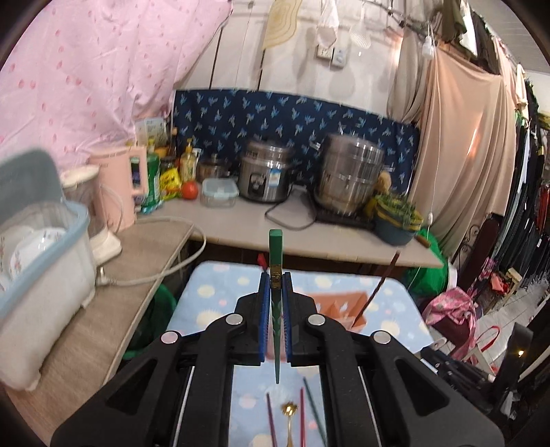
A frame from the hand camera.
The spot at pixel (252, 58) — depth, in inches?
37.2 in or so.
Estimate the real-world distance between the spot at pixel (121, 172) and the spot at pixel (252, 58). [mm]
About 983 mm.
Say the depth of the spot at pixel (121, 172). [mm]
Looks like 481 mm.
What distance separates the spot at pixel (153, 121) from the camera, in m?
It's 0.860 m away.
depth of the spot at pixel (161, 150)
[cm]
Somewhere near 91.9 cm.
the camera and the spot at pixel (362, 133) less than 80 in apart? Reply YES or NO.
YES
